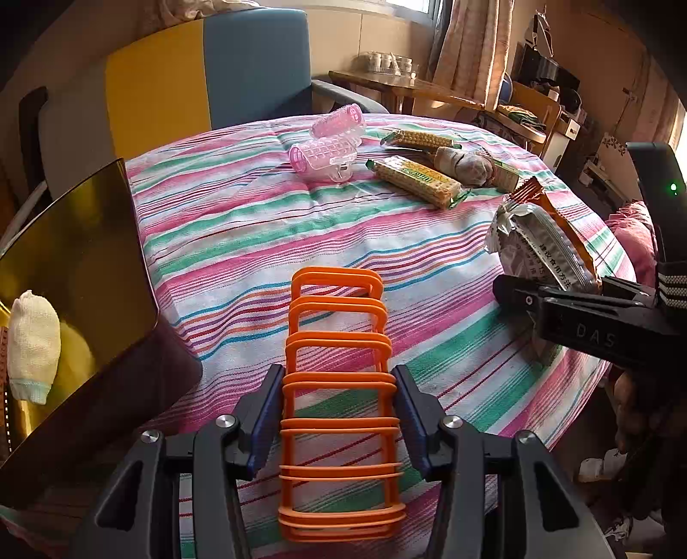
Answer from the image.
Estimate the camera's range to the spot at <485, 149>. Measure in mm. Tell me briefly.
The z-distance from the camera to the spot at <485, 149> is 370mm.
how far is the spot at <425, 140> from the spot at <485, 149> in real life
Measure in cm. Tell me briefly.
The 3D distance between the spot at <485, 149> and the spot at <425, 140> comes to 19cm.
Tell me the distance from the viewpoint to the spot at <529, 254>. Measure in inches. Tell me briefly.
From the viewpoint of this photo, the spot at <529, 254> is 5in away.
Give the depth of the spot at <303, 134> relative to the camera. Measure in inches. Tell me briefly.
The spot at <303, 134> sits 13in from the camera.
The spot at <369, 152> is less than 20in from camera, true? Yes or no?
Yes.
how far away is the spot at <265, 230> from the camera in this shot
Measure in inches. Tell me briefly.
From the viewpoint of this photo, the spot at <265, 230> is 8in away.
